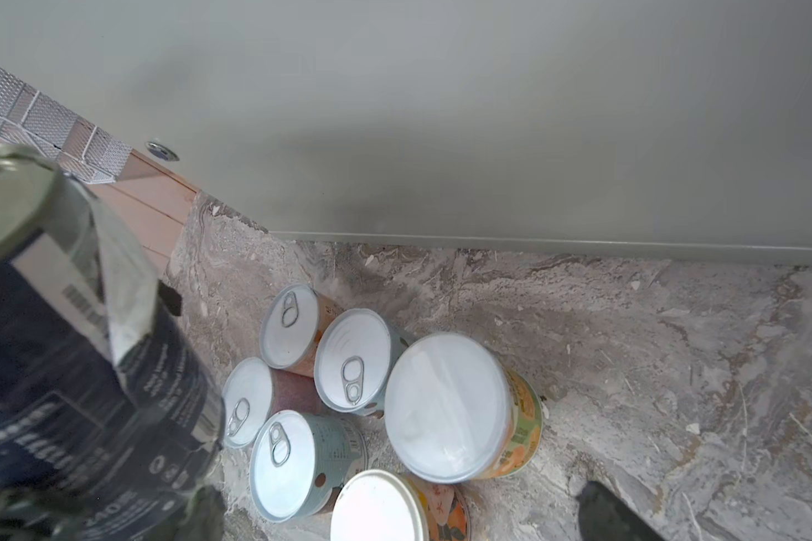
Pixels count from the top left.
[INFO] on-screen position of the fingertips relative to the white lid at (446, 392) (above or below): below
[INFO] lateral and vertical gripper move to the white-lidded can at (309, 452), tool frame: 6.2 centimeters to the left and 13.6 centimeters down
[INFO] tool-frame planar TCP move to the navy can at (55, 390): 8.3 centimeters to the left and 2.6 centimeters up
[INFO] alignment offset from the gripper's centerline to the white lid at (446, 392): 3.0 centimeters to the right and 5.1 centimeters down
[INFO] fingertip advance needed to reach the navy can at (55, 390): 1.1 centimeters
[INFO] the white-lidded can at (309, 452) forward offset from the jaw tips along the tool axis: 13.6 centimeters
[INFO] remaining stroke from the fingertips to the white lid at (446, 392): 9.8 centimeters
